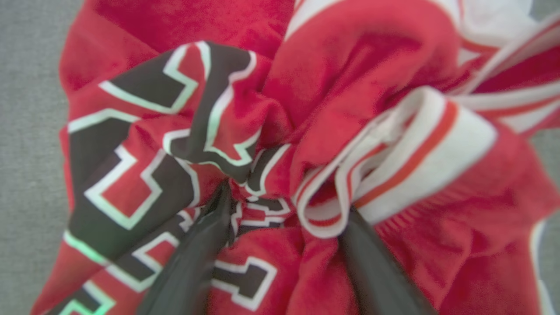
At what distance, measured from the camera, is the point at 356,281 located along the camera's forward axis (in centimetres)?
6.8

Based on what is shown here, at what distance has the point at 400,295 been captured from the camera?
0.056m

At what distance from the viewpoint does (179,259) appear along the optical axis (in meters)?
0.065

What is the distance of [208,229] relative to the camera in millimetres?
76

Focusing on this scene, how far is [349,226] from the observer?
0.075 metres

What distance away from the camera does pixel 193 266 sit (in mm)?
65

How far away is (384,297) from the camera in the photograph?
5.8 cm

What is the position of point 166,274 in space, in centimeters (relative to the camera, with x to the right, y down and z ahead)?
(-3.2, 3.5, 6.0)

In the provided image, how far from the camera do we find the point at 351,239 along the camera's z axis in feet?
0.238

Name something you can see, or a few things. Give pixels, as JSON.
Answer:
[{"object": "garment", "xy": [350, 65]}]
